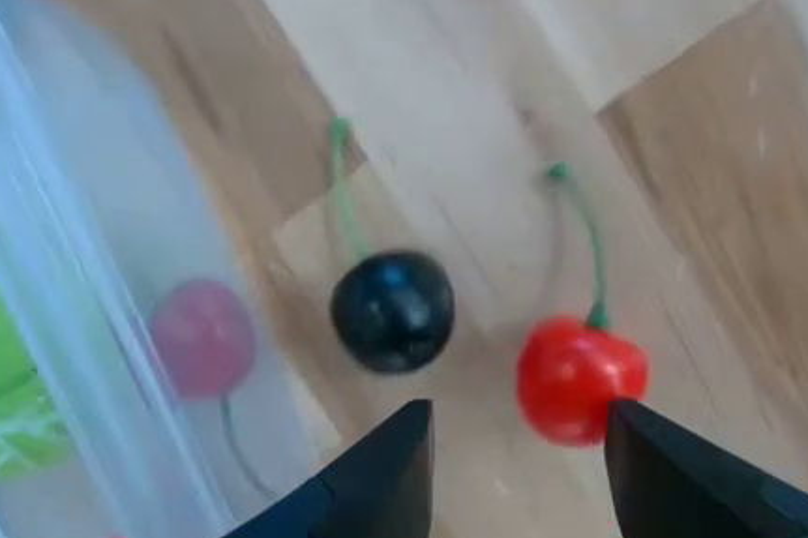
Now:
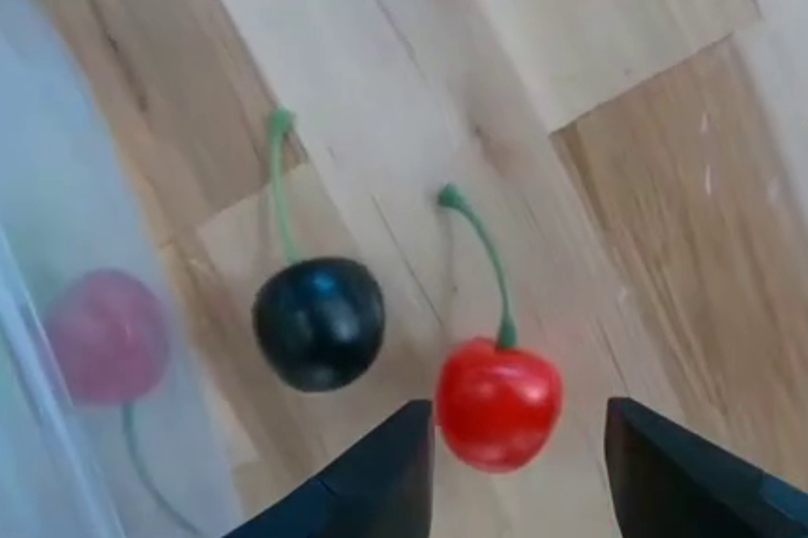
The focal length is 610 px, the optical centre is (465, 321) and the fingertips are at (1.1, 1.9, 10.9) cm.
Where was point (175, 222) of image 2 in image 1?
[251, 228]
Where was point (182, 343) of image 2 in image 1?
[267, 340]
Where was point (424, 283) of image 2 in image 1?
[487, 271]
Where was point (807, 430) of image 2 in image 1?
out of view
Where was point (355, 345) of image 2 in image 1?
[427, 331]
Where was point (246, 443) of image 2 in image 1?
[330, 429]
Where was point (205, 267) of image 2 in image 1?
[282, 270]
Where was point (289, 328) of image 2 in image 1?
[364, 318]
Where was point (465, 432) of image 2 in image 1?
[547, 409]
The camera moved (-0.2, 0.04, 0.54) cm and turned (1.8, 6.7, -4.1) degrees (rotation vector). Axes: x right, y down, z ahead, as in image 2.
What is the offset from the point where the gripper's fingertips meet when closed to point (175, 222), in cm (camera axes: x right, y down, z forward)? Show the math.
Match in image 1: (251, 228)
Lens distortion: small
With the camera's turn undone = (251, 228) rotated by (-1.8, -6.7, 4.1) degrees = (175, 225)
Shift in y = 225 - 222 = 3 px, too small to triangulate
Depth by eye: about 12.8 cm
Right of the camera = (x - centre x) * depth / focal length = (175 - 465) * 12.8 / 610 = -6.1 cm
Down from the camera = (y - centre y) * depth / focal length = (222 - 321) * 12.8 / 610 = -2.1 cm
From the fingertips = (right, down, depth) - fingertips = (-6.1, -2.1, 12.8) - (1.1, 1.9, 10.9) = (-7.2, -4.0, 1.9) cm
Between the fingers? no
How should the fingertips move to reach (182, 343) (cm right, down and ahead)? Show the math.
Match in image 1: (267, 340)
Lens distortion: small
With the camera's turn undone = (267, 340) rotated by (-1.8, -6.7, 4.1) degrees = (183, 343)
Shift in x = 183 - 182 = 1 px, too small to triangulate
Depth by eye: about 13.3 cm
Right of the camera = (x - centre x) * depth / focal length = (182 - 465) * 13.3 / 610 = -6.2 cm
Down from the camera = (y - centre y) * depth / focal length = (343 - 321) * 13.3 / 610 = 0.5 cm
From the fingertips = (right, down, depth) - fingertips = (-6.2, 0.5, 13.3) - (1.1, 1.9, 10.9) = (-7.3, -1.4, 2.4) cm
Between the fingers? no
